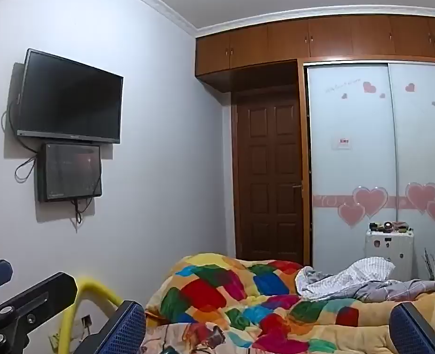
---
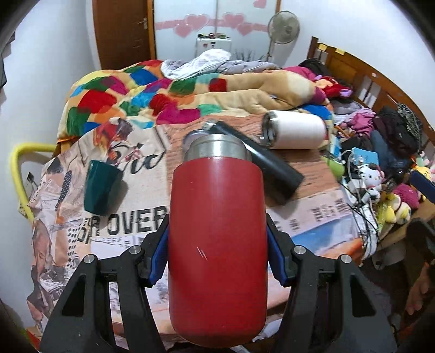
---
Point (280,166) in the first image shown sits 3.08 meters from the camera.
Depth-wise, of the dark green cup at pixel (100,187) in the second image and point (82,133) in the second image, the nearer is the dark green cup at pixel (100,187) in the second image.
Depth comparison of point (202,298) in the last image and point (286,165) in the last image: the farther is point (286,165) in the last image.
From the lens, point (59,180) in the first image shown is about 1.36 meters away.
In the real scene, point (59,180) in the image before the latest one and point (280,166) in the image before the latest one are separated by 2.28 meters, point to point.
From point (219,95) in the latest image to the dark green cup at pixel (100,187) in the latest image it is 0.57 meters.
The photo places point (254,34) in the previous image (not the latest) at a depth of 2.56 meters.
